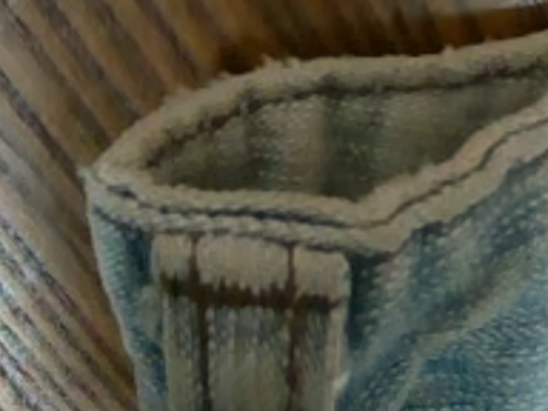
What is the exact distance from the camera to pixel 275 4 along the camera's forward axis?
77 millimetres

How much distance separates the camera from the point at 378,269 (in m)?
0.08

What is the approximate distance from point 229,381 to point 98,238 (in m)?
0.02

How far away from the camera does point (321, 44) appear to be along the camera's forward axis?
0.08 m

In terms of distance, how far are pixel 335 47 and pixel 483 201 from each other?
18mm

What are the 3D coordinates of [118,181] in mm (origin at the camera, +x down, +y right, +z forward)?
(-2, -13, 77)

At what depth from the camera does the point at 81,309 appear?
88 mm

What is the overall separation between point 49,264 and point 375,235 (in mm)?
30

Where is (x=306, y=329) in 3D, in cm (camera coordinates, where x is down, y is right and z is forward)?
(1.0, 0.3, 7.8)

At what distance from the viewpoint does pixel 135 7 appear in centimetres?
7.6

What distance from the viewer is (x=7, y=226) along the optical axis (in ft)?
0.28

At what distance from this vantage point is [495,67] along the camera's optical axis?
7.7 centimetres

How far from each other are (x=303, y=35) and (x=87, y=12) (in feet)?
0.06

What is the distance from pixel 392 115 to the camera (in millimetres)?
78

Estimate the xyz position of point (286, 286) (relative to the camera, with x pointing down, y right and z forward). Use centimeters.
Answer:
(0.7, 0.1, 7.7)

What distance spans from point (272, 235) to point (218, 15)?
19 mm

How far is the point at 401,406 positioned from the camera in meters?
0.09

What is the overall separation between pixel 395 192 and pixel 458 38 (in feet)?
0.05
